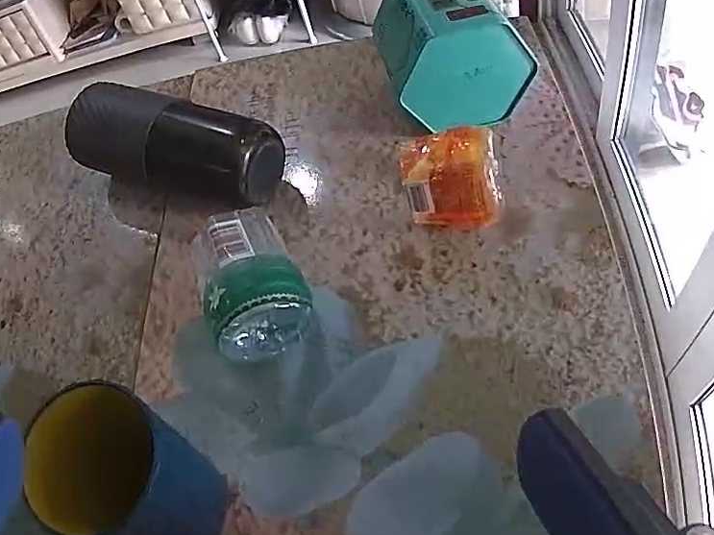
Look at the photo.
<question>Leaving out the nearer of the black tumbler @ x=128, y=133 and the blue cup @ x=107, y=472 to the camera, is the black tumbler @ x=128, y=133 the one left?</question>
<answer>yes</answer>
<question>A gripper starting at the camera moves straight at a fixed speed. Which of the black tumbler @ x=128, y=133 or the blue cup @ x=107, y=472 takes more time to reach?</question>
<answer>the black tumbler</answer>
